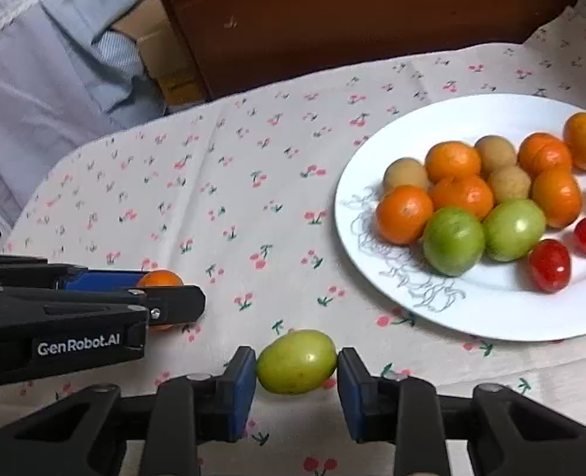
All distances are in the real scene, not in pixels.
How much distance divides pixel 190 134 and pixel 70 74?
0.329 meters

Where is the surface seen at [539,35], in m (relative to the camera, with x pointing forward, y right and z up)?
(0.332, 0.229, 0.192)

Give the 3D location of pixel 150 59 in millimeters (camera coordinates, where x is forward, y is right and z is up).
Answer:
(613, -217, 275)

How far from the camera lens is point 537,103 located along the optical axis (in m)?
0.270

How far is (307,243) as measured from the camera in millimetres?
256

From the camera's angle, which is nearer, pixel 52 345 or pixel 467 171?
pixel 52 345

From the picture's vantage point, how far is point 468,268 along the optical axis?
0.628ft

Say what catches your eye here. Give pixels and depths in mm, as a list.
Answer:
- white plate (506, 311): 174 mm
- yellow-green fruit (297, 361): 142 mm

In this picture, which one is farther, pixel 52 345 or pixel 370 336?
pixel 370 336

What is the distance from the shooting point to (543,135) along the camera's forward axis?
0.717ft

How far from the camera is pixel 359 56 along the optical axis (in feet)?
1.408

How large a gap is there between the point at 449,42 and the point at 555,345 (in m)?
0.337

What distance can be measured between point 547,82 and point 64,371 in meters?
0.386

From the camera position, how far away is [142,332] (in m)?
0.150

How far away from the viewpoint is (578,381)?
0.147 m

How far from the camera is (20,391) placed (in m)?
0.234

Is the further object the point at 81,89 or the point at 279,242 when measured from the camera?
the point at 81,89

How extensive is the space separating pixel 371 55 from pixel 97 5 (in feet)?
1.491
